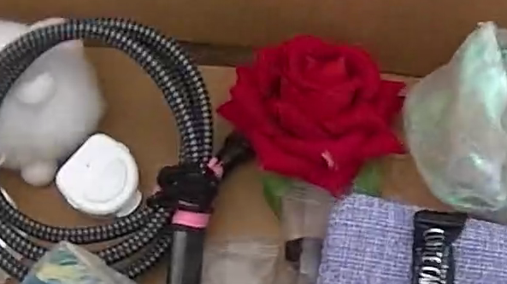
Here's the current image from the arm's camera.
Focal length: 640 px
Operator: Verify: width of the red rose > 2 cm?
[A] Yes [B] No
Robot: [A] Yes
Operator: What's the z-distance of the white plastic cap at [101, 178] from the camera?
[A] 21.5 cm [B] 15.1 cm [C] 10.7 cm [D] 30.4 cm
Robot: [A] 21.5 cm
